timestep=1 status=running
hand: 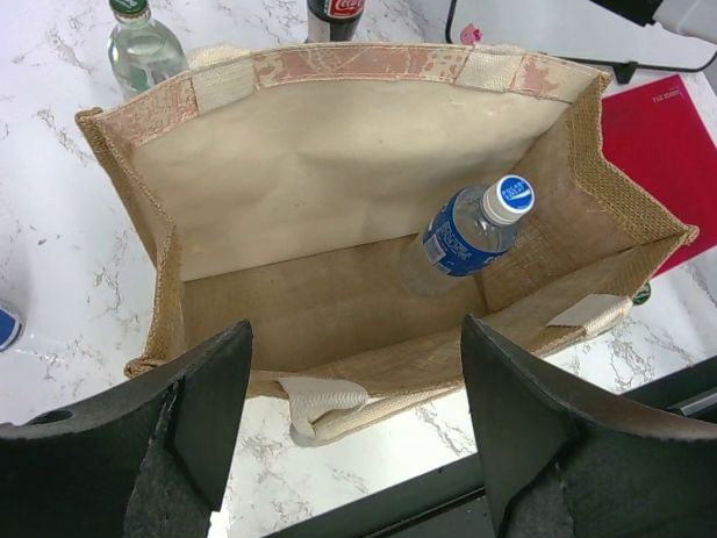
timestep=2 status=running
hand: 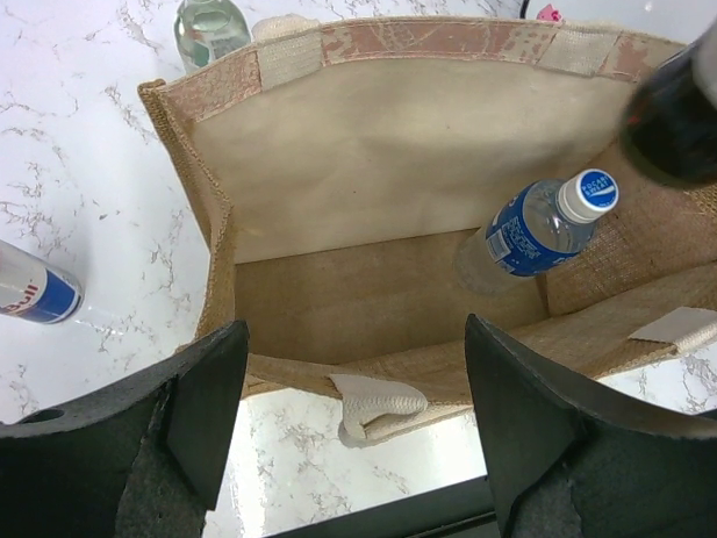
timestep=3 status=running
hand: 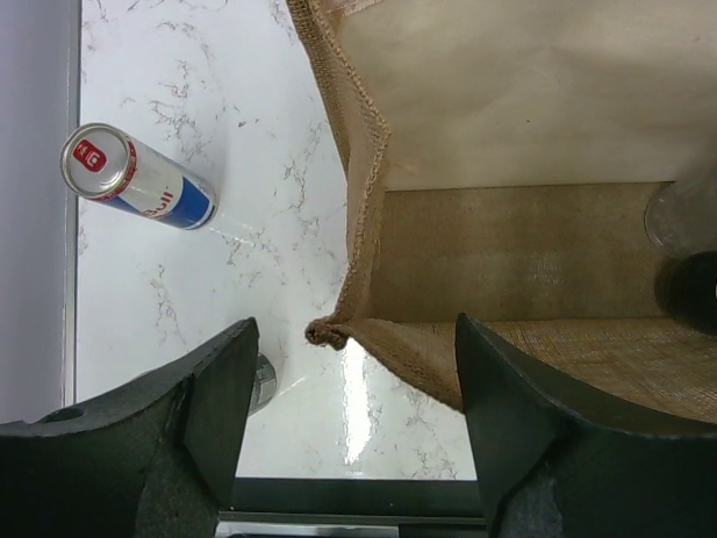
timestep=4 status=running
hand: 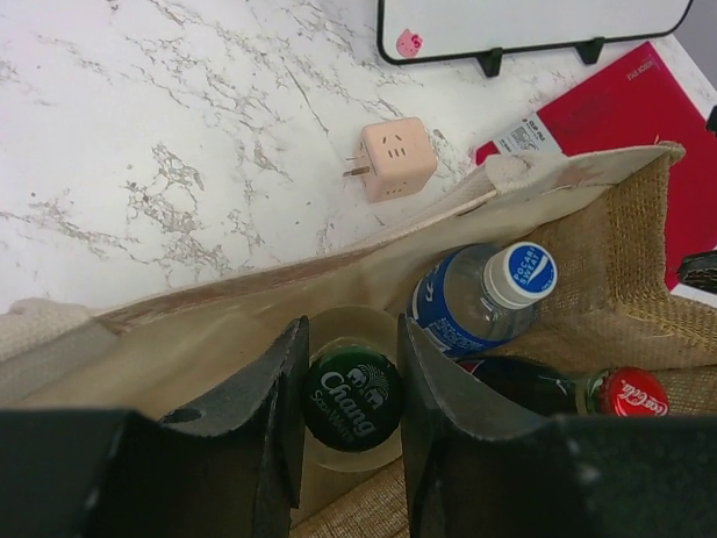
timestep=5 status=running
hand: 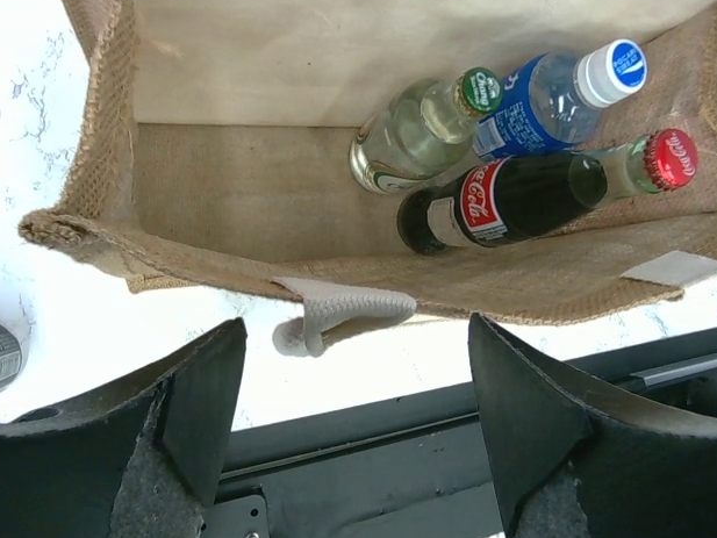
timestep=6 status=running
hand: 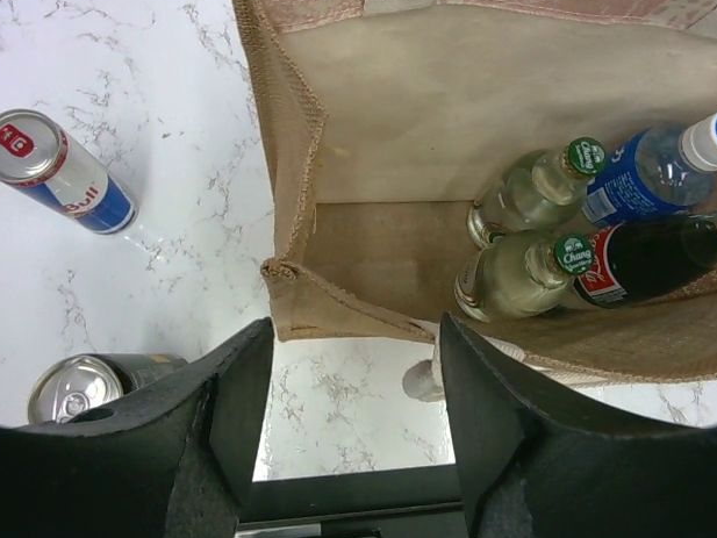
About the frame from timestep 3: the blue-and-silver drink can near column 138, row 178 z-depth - 31.1 centimeters
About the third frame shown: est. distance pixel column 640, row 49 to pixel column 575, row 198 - 15.9 centimeters
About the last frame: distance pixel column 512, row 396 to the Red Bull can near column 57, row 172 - 33.4 centimeters
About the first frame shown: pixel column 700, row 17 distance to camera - 26.3 centimeters
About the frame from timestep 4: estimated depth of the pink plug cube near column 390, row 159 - 40.0 centimeters
